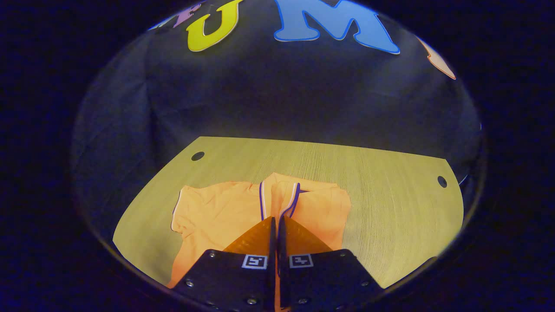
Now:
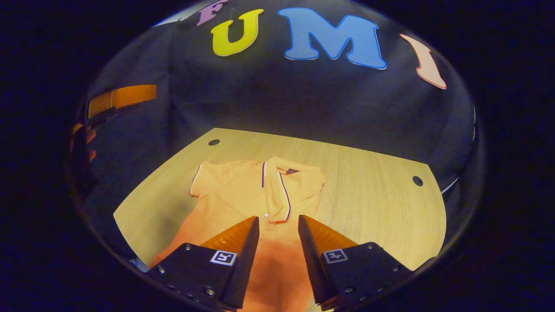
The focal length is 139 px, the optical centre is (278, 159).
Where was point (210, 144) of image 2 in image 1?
[194, 159]
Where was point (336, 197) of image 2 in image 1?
[365, 224]
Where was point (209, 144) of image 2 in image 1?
[192, 158]
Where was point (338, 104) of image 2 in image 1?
[350, 94]
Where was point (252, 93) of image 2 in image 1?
[237, 89]
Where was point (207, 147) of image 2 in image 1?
[190, 163]
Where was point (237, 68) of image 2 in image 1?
[217, 62]
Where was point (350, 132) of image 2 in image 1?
[366, 130]
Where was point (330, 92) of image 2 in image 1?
[338, 80]
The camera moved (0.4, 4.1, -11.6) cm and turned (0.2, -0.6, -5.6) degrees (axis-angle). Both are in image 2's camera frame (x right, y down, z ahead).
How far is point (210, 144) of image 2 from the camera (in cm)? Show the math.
In image 1: (194, 159)
Lens distortion: too large to triangulate
Estimated depth ≈ 54.4 cm
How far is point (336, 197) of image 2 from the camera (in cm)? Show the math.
In image 1: (365, 224)
Lens distortion: too large to triangulate
Estimated depth ≈ 29.4 cm
